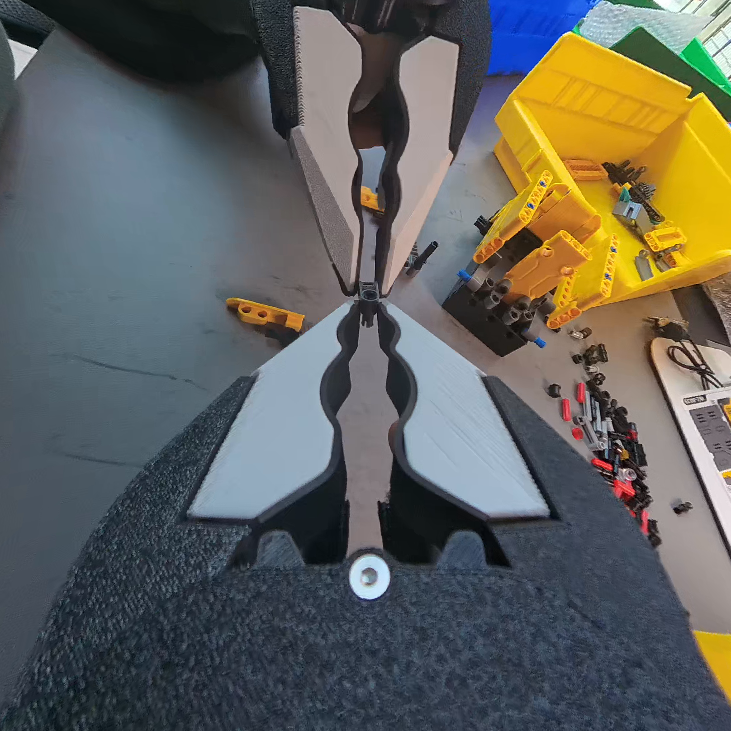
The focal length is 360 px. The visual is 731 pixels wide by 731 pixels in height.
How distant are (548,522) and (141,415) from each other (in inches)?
6.09

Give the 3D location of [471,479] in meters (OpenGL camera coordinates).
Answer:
(0.020, -0.021, -0.071)

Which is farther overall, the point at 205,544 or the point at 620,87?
the point at 620,87

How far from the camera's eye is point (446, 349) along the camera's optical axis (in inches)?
4.16

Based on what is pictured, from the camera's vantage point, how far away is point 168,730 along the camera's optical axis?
0.04 m

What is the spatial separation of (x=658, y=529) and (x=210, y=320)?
32.0cm

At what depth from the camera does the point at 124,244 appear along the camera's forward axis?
17.6cm

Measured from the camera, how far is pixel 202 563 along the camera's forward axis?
0.195ft

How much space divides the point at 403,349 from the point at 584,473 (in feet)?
0.17

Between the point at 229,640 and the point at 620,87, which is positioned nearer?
the point at 229,640

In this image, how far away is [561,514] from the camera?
0.214ft

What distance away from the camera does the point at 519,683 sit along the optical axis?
44 mm

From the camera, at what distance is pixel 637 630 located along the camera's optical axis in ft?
0.17

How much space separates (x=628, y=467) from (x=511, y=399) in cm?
23.8

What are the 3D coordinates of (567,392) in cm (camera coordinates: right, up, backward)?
(15.2, -1.9, -27.0)

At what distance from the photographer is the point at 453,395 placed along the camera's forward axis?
8.9cm

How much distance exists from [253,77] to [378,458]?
281 mm

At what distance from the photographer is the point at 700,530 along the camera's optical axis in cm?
27.5

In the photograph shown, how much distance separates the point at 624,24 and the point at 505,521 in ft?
2.09

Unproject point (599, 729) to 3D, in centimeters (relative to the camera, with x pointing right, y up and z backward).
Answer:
(2.5, -3.9, -4.1)
